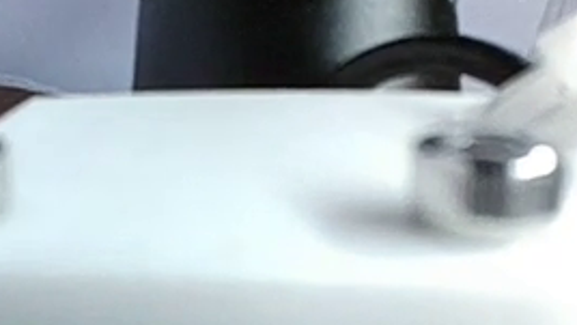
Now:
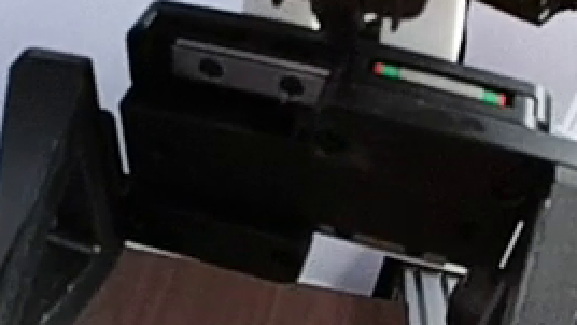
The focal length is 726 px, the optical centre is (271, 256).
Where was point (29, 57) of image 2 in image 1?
moved
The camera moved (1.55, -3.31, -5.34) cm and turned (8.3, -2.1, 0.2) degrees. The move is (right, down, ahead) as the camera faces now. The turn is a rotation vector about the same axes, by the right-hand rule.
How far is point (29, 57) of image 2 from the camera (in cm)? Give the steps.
Match in image 1: it moved, so can't triangulate
Estimated depth ≈ 15.7 cm
